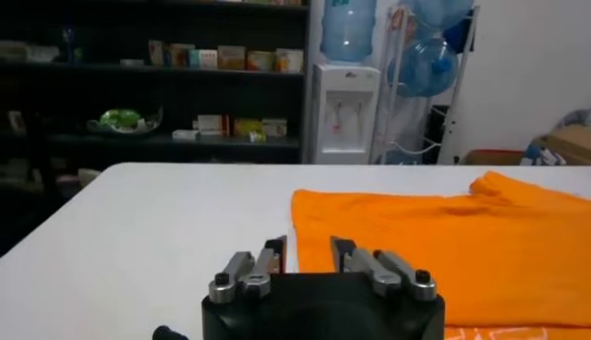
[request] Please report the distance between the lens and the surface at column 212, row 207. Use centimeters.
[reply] Approximately 44.5 centimeters
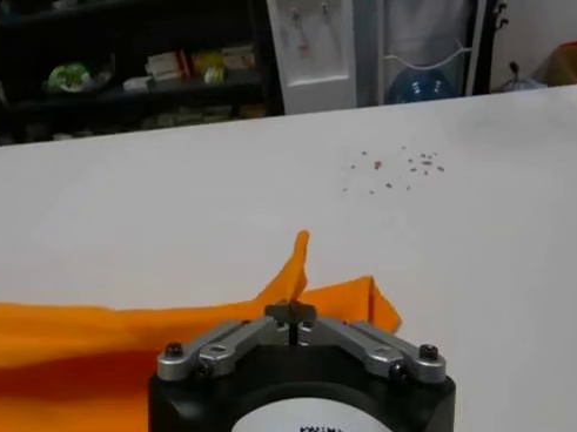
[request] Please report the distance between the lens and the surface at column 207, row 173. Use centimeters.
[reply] Approximately 51.3 centimeters
